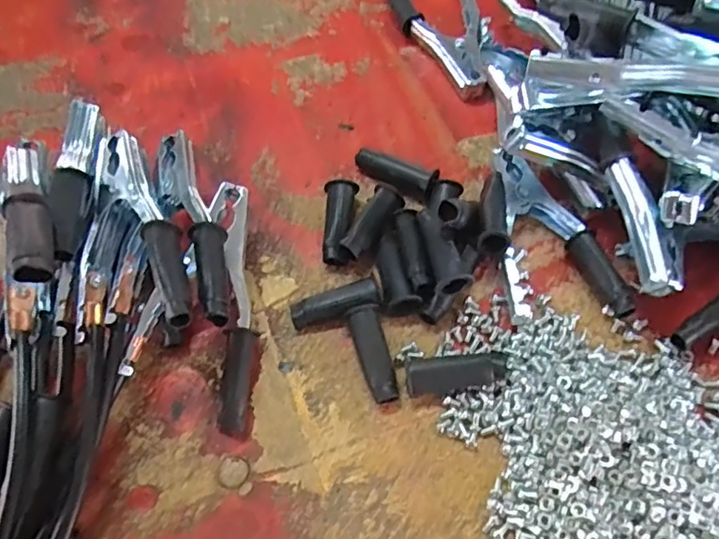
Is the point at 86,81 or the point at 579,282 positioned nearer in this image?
the point at 579,282

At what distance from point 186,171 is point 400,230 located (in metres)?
0.149

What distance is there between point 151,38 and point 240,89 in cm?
11.3

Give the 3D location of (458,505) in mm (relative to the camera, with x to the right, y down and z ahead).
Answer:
(57, 137, 325)

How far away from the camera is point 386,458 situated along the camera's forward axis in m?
0.337

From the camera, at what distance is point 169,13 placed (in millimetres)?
512

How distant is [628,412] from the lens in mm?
328

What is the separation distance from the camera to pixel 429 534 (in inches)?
12.51

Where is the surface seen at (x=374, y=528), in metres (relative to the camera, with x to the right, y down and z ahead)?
(0.008, 0.148, 0.319)

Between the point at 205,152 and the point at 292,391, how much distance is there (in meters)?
0.204

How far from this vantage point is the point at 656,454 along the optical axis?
12.43 inches

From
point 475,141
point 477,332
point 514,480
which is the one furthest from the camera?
point 475,141

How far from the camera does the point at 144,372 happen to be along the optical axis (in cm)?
35.5

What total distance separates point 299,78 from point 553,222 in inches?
9.55

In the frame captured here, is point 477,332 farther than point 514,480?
Yes

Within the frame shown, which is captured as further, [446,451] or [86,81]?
[86,81]

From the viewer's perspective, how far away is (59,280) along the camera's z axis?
0.343 meters

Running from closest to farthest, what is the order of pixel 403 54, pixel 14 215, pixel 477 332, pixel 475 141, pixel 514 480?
pixel 14 215, pixel 514 480, pixel 477 332, pixel 475 141, pixel 403 54

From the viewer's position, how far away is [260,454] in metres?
0.337

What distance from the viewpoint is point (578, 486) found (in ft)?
1.041

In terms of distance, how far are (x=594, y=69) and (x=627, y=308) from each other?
0.495 ft

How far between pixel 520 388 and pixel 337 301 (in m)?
0.127

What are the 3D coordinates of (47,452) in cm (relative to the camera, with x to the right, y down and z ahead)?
(-17.0, 10.0, 29.9)
